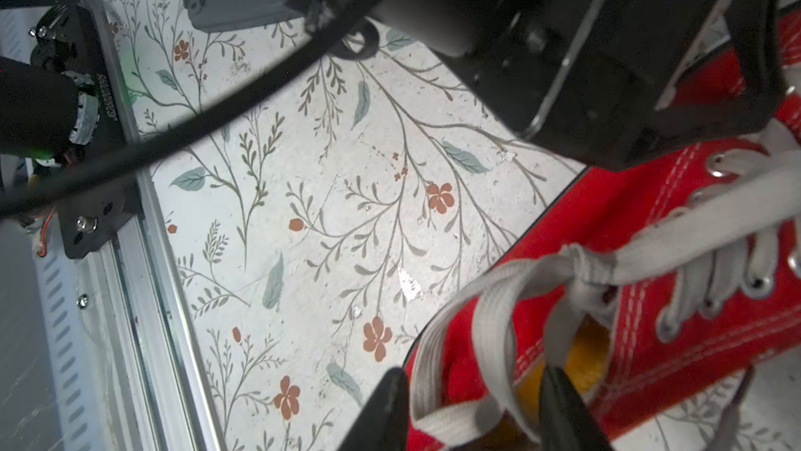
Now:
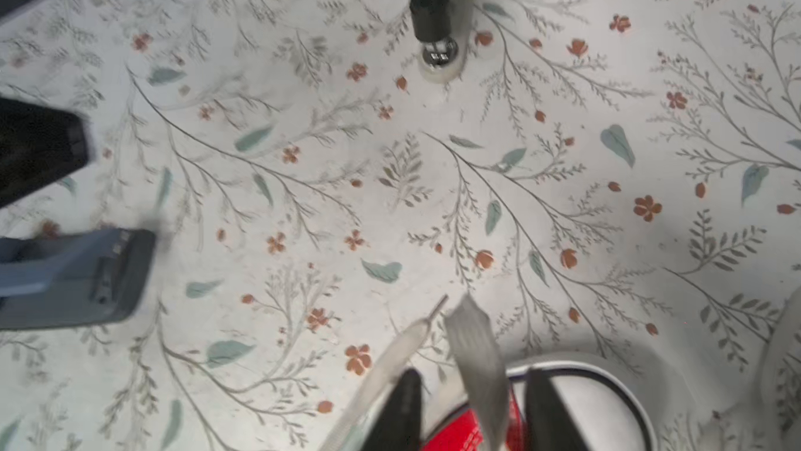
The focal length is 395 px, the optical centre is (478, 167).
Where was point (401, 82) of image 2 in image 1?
out of view
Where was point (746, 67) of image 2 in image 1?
out of view
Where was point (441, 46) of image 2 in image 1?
out of view
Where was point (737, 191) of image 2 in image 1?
out of view
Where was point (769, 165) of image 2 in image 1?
out of view
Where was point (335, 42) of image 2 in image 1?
out of view
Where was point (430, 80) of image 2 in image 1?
out of view
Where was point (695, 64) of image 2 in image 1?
out of view
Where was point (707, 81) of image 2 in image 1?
out of view
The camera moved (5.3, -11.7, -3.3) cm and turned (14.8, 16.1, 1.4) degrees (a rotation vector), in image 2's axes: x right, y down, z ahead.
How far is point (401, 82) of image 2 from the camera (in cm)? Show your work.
Same point in image 1: out of view, so can't triangulate
Depth by eye ≈ 30.7 cm
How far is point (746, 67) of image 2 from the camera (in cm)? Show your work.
Same point in image 1: out of view, so can't triangulate
Depth by eye ≈ 28.6 cm
